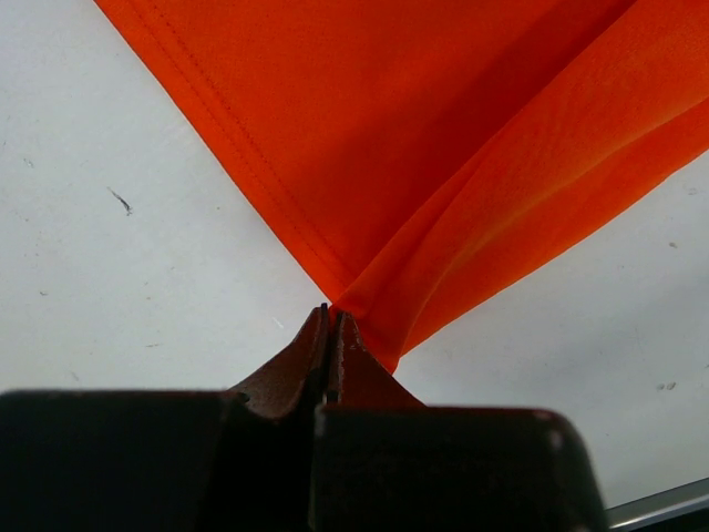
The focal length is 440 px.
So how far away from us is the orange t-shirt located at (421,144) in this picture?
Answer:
about 17.3 centimetres
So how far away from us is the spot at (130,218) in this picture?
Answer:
about 19.3 centimetres
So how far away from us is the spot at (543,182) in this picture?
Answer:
about 15.7 centimetres
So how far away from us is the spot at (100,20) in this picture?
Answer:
about 15.8 centimetres
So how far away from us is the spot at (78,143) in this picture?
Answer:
about 17.9 centimetres
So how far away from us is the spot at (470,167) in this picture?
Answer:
about 16.3 centimetres
